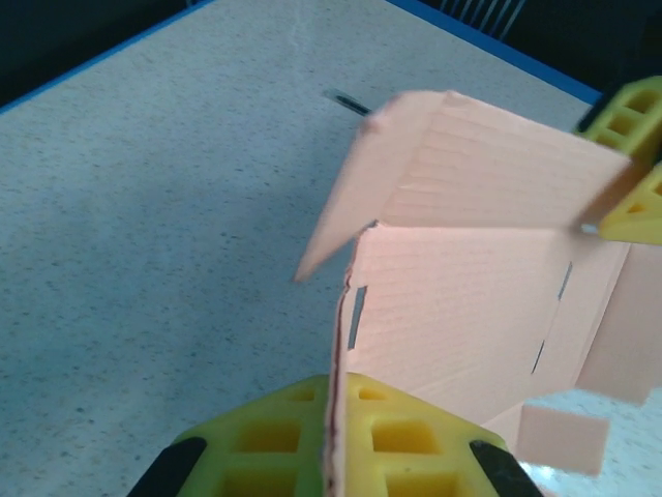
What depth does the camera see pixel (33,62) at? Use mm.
Around 416 mm
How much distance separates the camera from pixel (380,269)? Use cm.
Around 11.3 cm
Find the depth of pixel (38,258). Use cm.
Around 32.1 cm
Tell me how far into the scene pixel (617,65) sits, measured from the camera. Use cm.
Around 59.3 cm
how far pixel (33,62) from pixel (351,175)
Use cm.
Around 49.2 cm
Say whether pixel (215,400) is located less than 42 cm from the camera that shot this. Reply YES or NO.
YES
